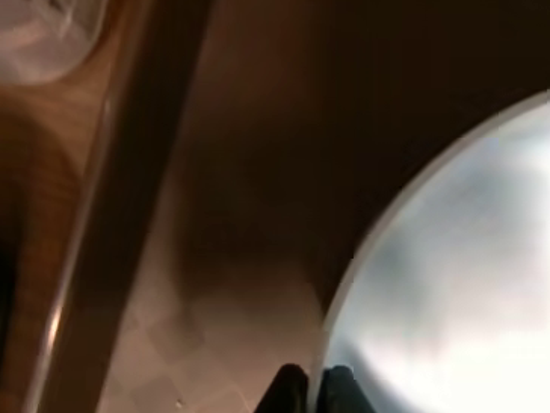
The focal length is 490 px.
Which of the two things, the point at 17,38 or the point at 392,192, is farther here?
the point at 392,192

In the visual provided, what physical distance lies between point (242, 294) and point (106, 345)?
0.120ft

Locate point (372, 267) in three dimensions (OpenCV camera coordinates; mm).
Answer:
(23, 14, 113)

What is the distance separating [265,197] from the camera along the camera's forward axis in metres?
0.124

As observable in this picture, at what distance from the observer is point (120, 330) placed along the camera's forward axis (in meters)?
0.126

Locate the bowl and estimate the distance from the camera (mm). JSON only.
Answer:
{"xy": [547, 292], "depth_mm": 117}

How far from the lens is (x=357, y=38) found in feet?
0.396

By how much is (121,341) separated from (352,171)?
0.238 feet

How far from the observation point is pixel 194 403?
128mm

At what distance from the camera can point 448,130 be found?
0.123 m

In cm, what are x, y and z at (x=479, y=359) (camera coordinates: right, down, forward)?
(5.2, 3.9, 11.9)

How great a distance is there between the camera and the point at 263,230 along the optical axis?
0.124 metres

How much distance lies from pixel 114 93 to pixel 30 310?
0.058 m

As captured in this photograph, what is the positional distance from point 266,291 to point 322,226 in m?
0.022

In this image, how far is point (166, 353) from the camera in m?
0.127

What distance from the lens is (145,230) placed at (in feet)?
0.405

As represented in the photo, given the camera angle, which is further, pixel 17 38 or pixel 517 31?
pixel 517 31
